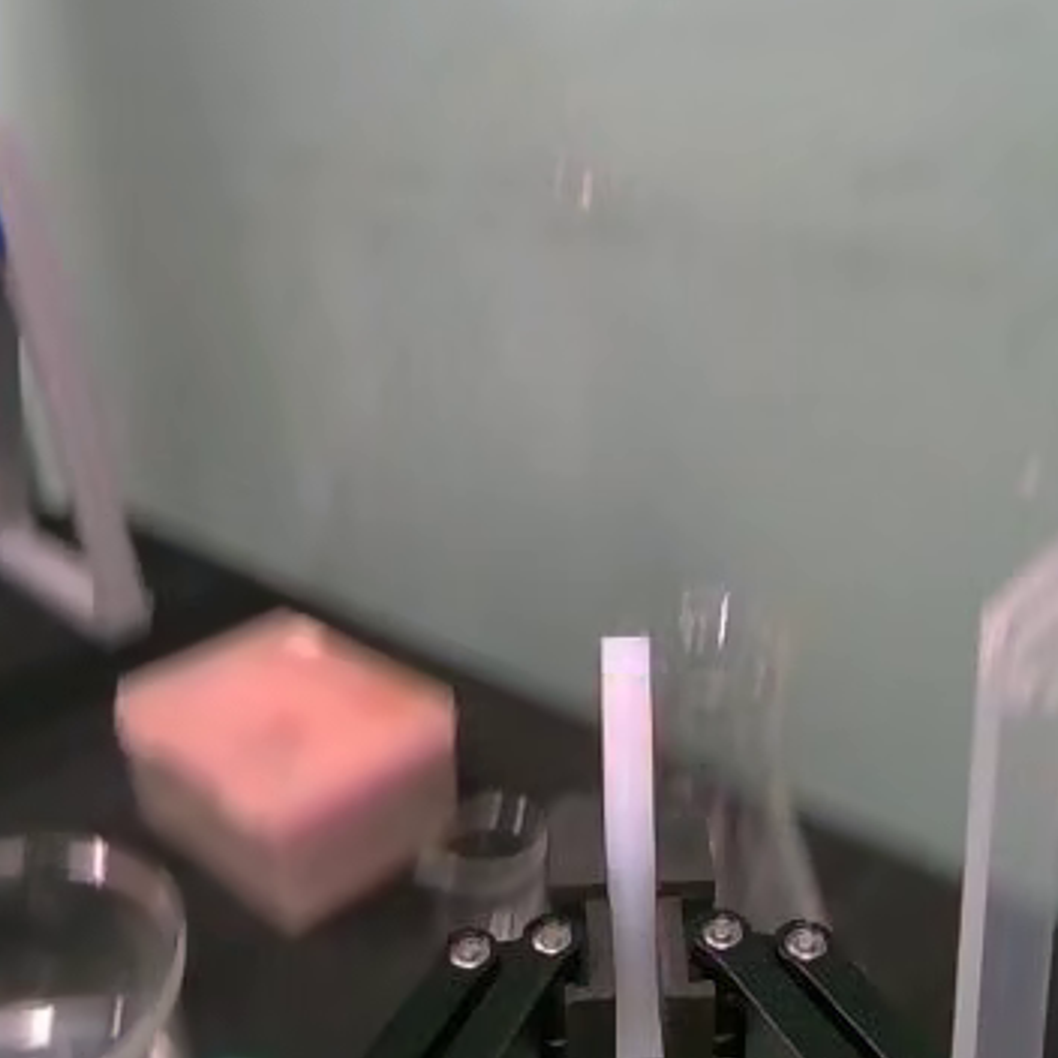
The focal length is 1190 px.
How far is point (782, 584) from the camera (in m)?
0.787
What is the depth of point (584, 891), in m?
0.153
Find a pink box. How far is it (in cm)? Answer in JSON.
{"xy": [293, 758], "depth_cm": 42.8}
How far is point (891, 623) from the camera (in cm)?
73.5
